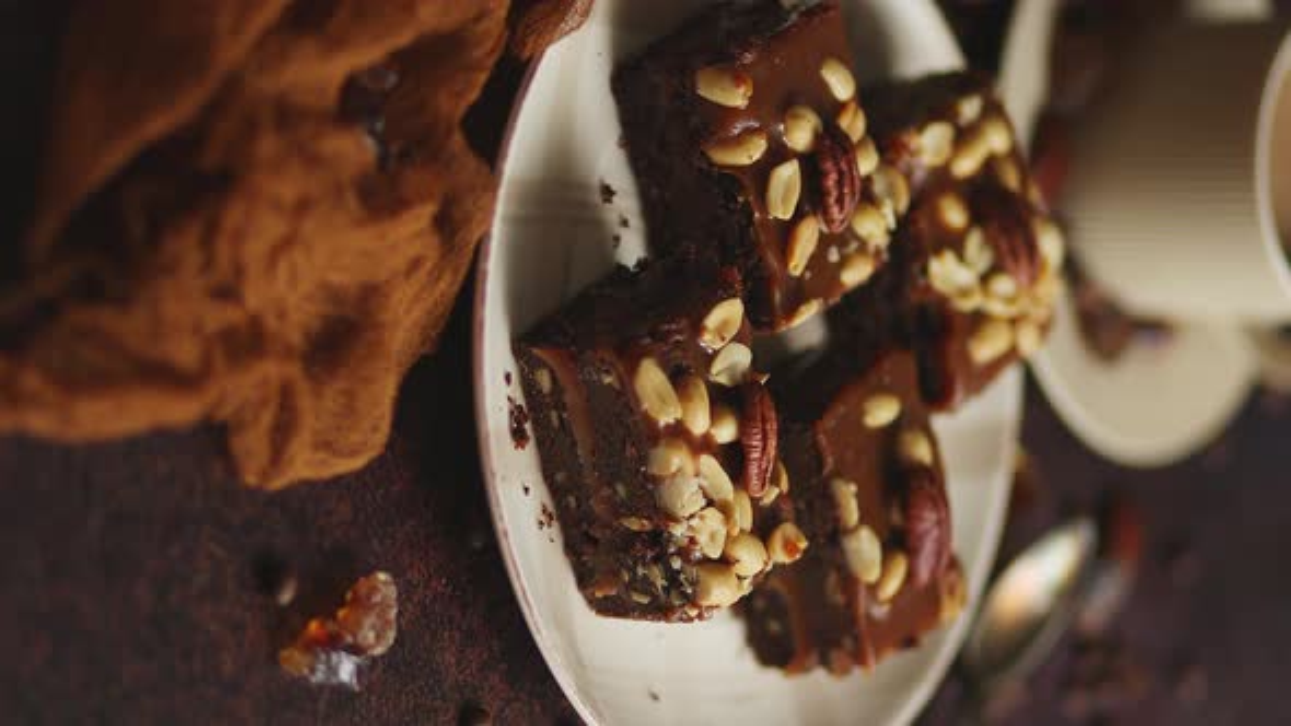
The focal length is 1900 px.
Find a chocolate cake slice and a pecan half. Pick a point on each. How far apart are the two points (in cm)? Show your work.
Chocolate cake slice: at (659, 445), depth ≈ 33.3 cm
Pecan half: at (926, 525), depth ≈ 38.3 cm
Gap across the image ≈ 5.7 cm
Depth gap = 38.3 − 33.3 = 5.0 cm
Straight-line distance = √(gap across the image² + depth gap²) = √(5.7² + 5.0²) = 7.6 cm
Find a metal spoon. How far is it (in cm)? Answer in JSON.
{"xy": [1029, 609], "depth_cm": 45.8}
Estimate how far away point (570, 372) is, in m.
0.336
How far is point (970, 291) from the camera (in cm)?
39.5
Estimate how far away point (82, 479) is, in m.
0.298
